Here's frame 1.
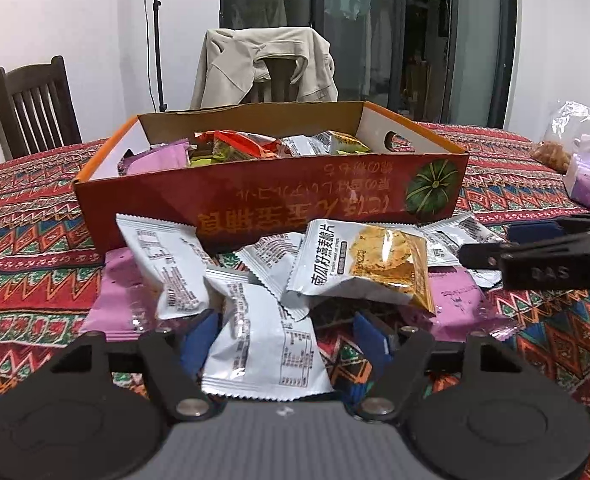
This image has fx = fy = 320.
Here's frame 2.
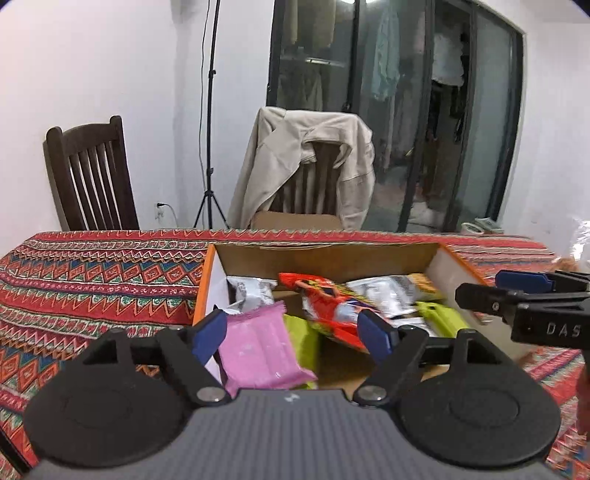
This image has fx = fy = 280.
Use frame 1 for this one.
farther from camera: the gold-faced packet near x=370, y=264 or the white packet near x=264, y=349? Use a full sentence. Of the gold-faced packet near x=370, y=264 and the white packet near x=264, y=349, the one farther from the camera is the gold-faced packet.
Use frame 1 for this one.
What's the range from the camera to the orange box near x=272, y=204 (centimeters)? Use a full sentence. The z-distance from the camera to the orange box near x=272, y=204 is 22.4 cm.
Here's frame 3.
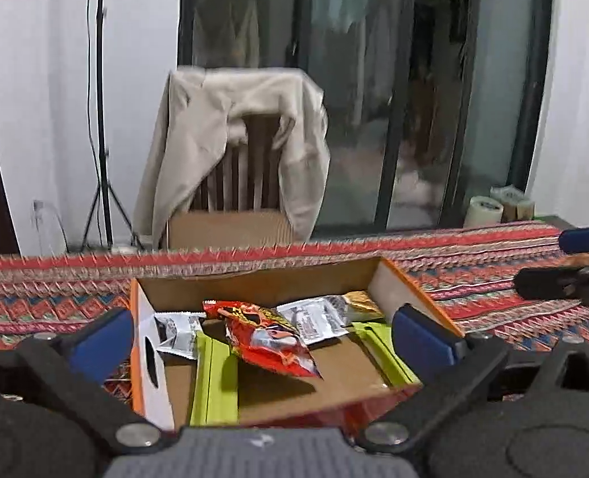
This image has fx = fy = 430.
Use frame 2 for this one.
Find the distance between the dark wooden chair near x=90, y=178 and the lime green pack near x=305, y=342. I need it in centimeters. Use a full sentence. The estimated distance from the lime green pack near x=305, y=342 to the dark wooden chair near x=90, y=178 is 76.2 cm.
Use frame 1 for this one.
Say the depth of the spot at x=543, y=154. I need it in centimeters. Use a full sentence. From the lens, the spot at x=543, y=154 is about 48.5 cm away.
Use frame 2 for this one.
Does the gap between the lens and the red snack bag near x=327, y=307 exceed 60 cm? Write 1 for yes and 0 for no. 0
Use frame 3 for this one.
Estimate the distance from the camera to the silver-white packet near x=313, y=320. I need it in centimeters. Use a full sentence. Relative to the camera, the silver-white packet near x=313, y=320 sits at a depth of 50.2 cm.
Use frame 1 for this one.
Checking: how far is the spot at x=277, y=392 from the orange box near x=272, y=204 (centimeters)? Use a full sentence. The spot at x=277, y=392 and the orange box near x=272, y=204 sit about 13.3 cm from each other.
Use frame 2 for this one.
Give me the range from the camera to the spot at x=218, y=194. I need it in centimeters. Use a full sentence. The camera sees the spot at x=218, y=194 at a depth of 165.5 cm.
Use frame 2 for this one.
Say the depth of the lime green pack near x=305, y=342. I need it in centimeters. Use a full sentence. The depth at the lime green pack near x=305, y=342 is 24.4 cm.
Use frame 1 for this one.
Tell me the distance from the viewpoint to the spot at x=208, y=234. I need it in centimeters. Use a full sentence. The spot at x=208, y=234 is at a depth of 22.5 cm.
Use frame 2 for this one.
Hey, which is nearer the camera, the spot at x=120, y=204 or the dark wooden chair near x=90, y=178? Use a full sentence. Of the spot at x=120, y=204 and the dark wooden chair near x=90, y=178, the shallower in depth is the dark wooden chair near x=90, y=178.
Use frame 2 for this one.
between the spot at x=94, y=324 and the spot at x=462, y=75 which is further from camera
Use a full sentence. Looking at the spot at x=94, y=324 and the spot at x=462, y=75, the one further back is the spot at x=462, y=75.
